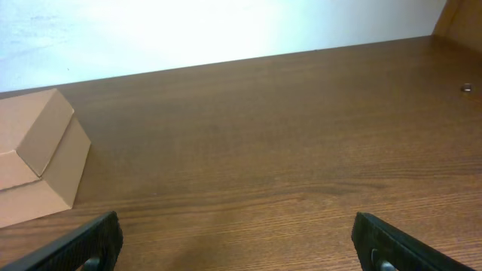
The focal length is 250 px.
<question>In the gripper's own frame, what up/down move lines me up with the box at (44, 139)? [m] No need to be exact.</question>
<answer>It's 0.05 m down in the gripper's frame.</answer>
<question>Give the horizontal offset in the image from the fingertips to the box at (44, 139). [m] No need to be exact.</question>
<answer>0.22 m left or so.</answer>
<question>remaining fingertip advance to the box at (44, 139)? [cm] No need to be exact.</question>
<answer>Around 18 cm forward.</answer>
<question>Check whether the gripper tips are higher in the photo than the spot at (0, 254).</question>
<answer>Yes.</answer>
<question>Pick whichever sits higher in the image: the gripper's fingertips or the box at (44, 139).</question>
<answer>The box at (44, 139) is higher in the image.</answer>
